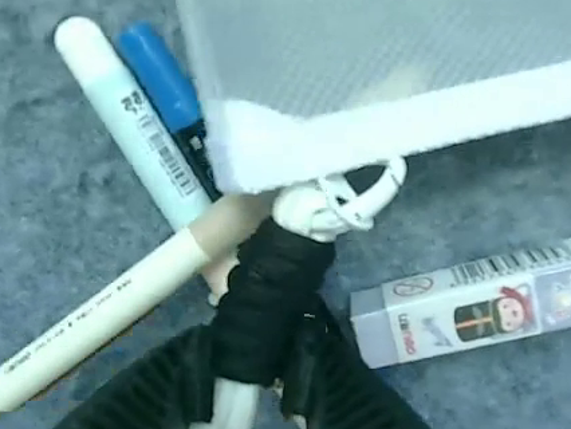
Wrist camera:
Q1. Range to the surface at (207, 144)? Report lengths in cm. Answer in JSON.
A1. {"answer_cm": 13.9}

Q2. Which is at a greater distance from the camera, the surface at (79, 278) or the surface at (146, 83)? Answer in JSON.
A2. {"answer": "surface at (79, 278)"}

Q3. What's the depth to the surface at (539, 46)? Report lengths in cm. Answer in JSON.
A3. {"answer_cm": 13.8}

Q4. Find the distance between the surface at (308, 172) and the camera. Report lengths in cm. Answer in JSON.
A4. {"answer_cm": 11.8}

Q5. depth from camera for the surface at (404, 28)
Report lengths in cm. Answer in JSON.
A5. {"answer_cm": 13.9}

